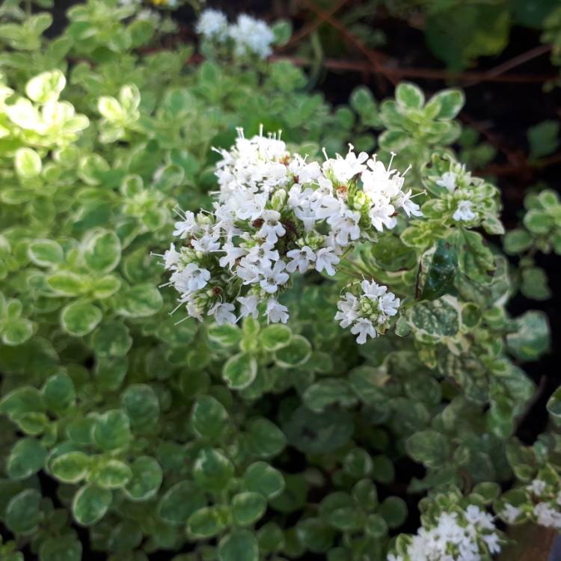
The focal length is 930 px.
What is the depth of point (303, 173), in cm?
19.0
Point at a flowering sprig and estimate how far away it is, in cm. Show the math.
Position in the image: (283, 231)
Endpoints: (169, 269), (409, 191)
Size in the image = sqrt((409 - 169)^2 + (269 - 191)^2) = 252 px
True size: about 5.2 cm
Distance = focal length * true size / size in the image = 930 * 5.2 / 252 = 19.2 cm
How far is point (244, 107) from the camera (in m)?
0.26
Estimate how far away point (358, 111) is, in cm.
26.9
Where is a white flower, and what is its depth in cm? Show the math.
Position in the image: (251, 37)
Endpoints: (235, 24), (271, 52)
Size in the image = sqrt((271 - 235)^2 + (52 - 24)^2) = 46 px
True size: about 1.4 cm
Distance = focal length * true size / size in the image = 930 * 1.4 / 46 = 28.3 cm
